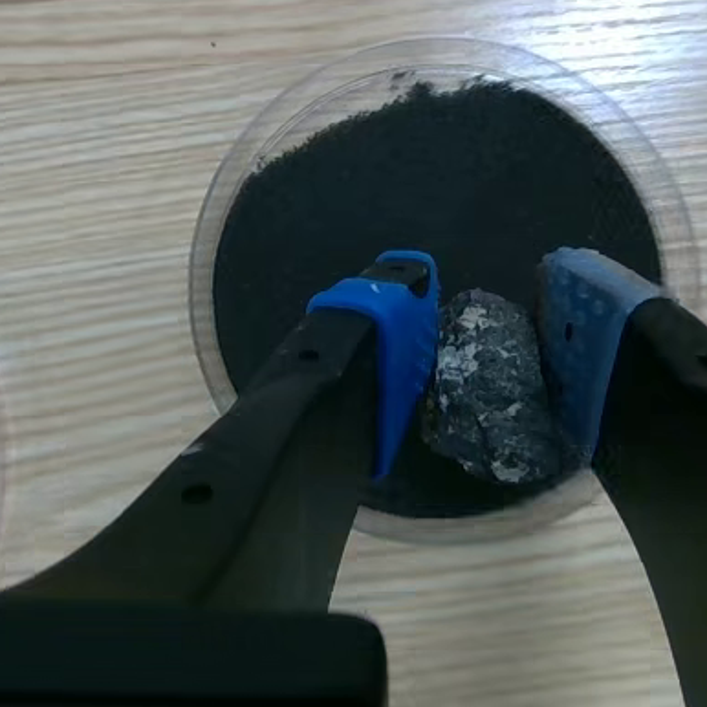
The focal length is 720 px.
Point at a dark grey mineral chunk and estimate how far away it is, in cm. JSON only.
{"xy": [486, 411], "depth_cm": 14.5}
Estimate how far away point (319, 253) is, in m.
0.14
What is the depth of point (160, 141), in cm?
14.3
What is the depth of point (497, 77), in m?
0.15
